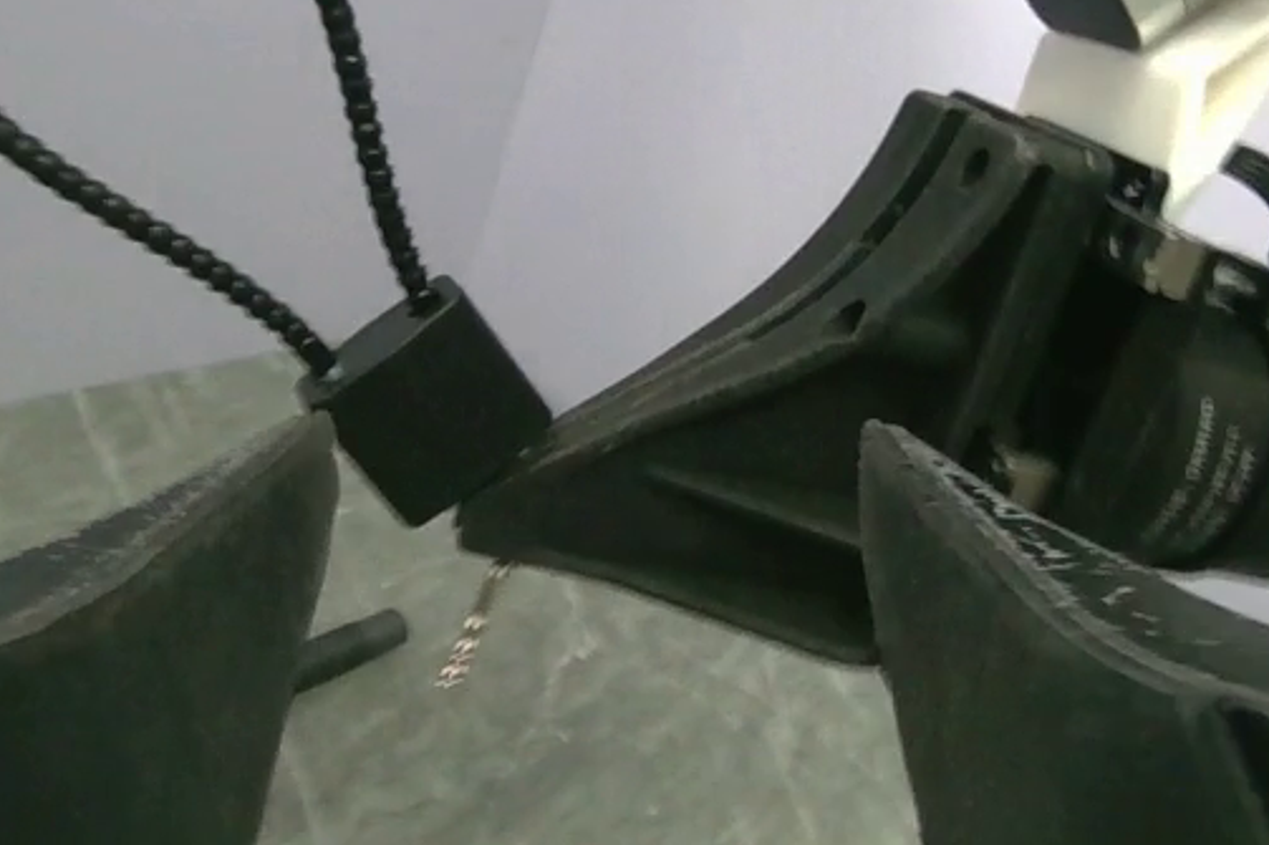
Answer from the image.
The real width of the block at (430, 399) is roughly 32 millimetres.
